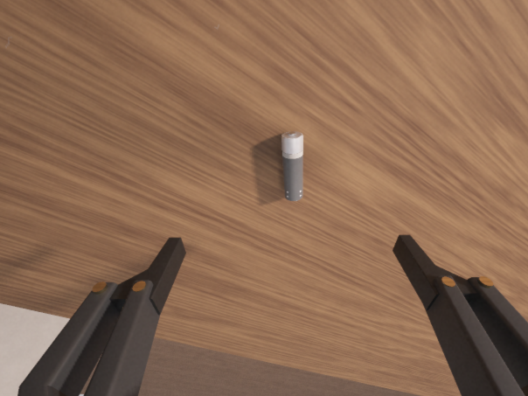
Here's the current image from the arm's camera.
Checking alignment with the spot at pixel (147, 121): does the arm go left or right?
Left
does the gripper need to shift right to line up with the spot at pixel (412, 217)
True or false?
True
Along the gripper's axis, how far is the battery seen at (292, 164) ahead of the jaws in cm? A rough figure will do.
6 cm
